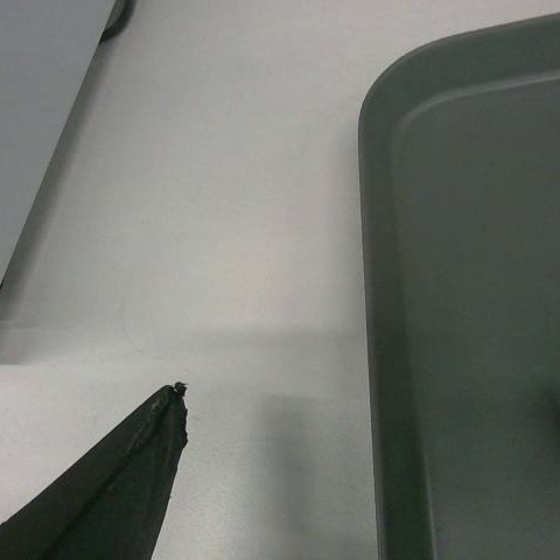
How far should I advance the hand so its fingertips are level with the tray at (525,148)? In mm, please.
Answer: The tray at (525,148) is 80 mm ahead.
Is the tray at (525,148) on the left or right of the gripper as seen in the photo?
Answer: I'd say right.
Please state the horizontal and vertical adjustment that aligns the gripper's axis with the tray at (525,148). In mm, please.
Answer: Move 55 mm to the right and 31 mm up.
